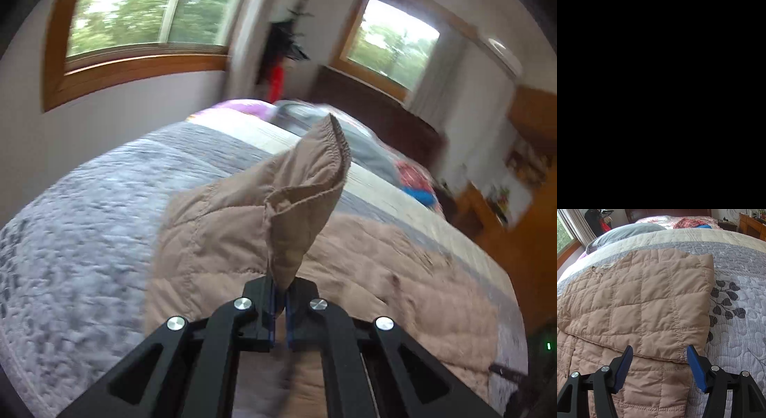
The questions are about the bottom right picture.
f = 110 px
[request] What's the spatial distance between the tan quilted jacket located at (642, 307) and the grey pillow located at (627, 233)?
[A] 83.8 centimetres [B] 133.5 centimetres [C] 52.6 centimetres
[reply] A
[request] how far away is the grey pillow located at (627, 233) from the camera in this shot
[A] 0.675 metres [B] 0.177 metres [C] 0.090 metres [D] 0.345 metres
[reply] A
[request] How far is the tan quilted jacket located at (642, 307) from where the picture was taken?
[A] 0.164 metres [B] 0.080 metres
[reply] A
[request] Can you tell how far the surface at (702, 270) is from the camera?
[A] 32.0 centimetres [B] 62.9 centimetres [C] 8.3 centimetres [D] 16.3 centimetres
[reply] D
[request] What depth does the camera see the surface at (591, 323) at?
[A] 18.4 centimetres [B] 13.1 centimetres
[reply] A
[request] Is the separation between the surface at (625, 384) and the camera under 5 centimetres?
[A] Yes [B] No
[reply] B
